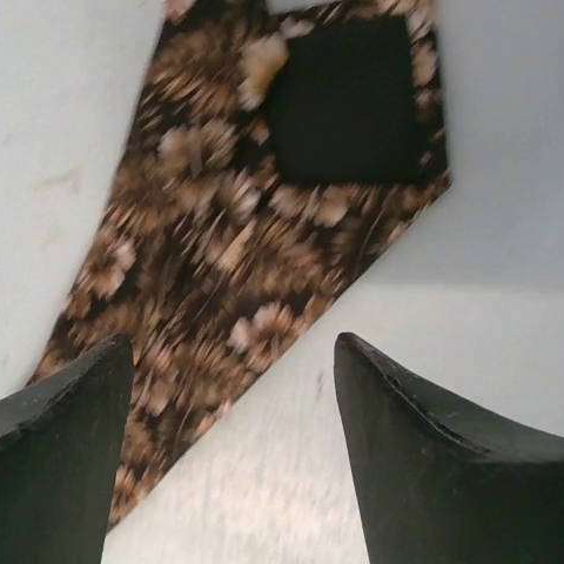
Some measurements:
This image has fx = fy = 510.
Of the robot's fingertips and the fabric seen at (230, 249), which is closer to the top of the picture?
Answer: The fabric seen at (230, 249) is nearer the top of the picture than the robot's fingertips.
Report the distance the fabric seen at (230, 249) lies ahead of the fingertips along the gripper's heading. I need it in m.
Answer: 0.03 metres or so.
